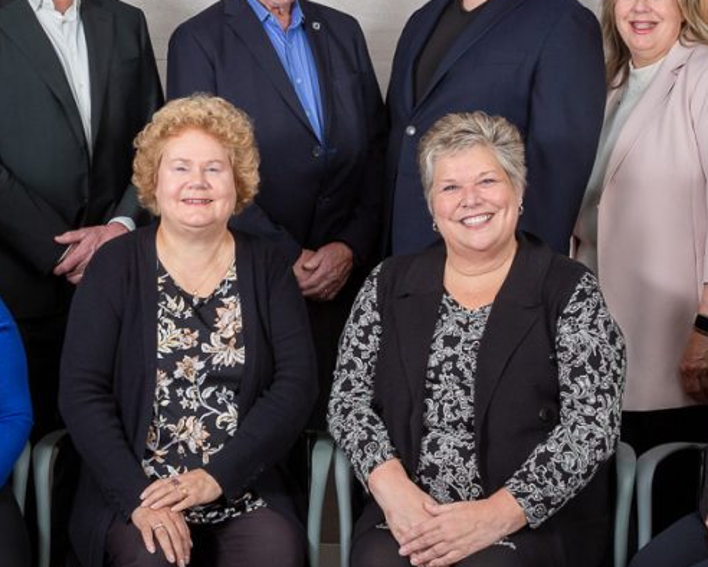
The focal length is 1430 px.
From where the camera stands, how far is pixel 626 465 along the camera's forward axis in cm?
289

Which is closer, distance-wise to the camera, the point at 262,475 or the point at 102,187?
the point at 262,475

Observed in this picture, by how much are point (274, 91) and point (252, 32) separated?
16 centimetres

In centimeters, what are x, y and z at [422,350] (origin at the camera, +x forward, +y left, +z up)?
(293, -14, -14)

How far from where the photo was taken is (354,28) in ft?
12.5

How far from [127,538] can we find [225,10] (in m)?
1.47

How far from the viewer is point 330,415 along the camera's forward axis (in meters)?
2.97

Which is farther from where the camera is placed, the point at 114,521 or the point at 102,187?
the point at 102,187

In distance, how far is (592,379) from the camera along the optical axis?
285cm

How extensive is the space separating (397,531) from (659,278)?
3.59 ft

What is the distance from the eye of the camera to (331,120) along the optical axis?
12.0 ft

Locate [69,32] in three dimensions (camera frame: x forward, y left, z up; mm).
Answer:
(3655, 722, 637)

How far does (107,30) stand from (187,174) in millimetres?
915

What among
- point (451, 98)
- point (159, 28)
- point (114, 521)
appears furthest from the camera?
point (159, 28)

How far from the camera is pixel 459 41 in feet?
11.7

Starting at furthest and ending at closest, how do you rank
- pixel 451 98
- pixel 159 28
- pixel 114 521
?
pixel 159 28 > pixel 451 98 > pixel 114 521

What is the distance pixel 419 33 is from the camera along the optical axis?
3.74 meters

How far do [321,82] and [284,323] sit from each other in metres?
0.90

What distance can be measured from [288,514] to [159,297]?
0.52 meters

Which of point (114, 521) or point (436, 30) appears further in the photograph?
point (436, 30)

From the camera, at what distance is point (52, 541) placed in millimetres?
2956

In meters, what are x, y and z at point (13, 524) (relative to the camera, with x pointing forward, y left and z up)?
(2.80, 0.67, -0.48)

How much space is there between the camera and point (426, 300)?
117 inches
